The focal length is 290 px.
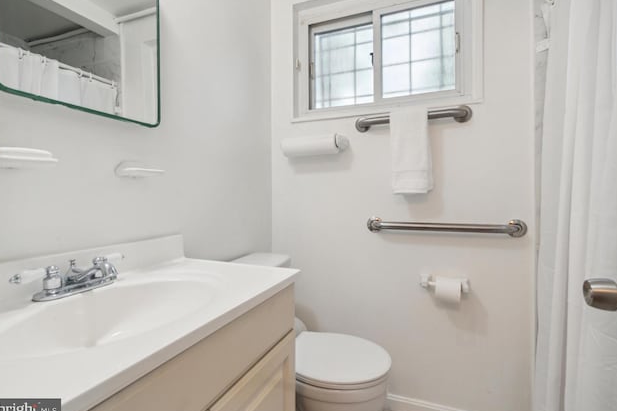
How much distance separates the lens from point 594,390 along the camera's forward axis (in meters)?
0.55

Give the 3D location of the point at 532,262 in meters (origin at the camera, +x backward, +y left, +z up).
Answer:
(-1.21, -0.93, -0.24)

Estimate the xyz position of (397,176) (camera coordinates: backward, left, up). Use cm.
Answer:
(-135, -41, 13)

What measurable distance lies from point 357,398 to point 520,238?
3.05ft

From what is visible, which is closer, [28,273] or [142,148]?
[28,273]

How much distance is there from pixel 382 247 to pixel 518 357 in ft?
2.37

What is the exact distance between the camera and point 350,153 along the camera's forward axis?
1.52 m

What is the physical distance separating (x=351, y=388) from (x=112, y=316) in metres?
0.79

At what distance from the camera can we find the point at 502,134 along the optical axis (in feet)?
4.15

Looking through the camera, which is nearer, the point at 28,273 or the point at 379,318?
the point at 28,273

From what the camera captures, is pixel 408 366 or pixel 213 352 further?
pixel 408 366

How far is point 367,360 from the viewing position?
115 cm

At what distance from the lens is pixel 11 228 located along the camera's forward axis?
65 cm

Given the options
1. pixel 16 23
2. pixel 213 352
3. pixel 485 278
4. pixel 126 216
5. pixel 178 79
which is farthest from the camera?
pixel 485 278

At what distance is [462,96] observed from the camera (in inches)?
53.5

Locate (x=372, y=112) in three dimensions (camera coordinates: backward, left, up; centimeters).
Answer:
(-148, -32, 47)

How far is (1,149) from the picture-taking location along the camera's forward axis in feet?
1.85

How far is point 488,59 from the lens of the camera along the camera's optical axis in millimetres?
1286

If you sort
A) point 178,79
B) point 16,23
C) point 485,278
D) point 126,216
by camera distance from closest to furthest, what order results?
1. point 16,23
2. point 126,216
3. point 178,79
4. point 485,278

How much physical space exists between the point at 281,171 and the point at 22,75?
1131mm

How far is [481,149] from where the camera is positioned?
1.30 m

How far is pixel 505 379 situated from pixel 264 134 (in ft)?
5.36

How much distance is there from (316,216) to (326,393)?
83 centimetres
